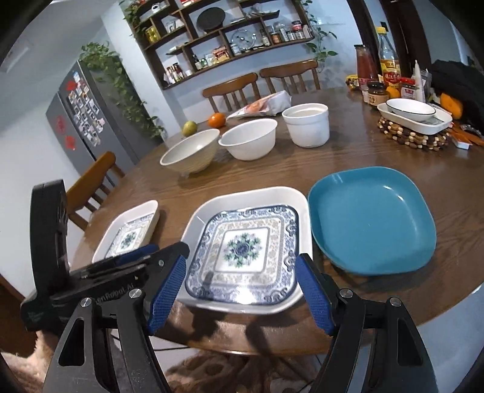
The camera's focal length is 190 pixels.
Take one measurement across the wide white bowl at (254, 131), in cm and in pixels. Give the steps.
Real size ≈ 8.5 cm
Opposite edges: (227, 149), (275, 132)
Size in pixels = √((275 - 227)² + (149 - 132)²) = 51 px
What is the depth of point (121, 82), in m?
1.03
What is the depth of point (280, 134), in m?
0.38
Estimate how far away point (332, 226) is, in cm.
16.9
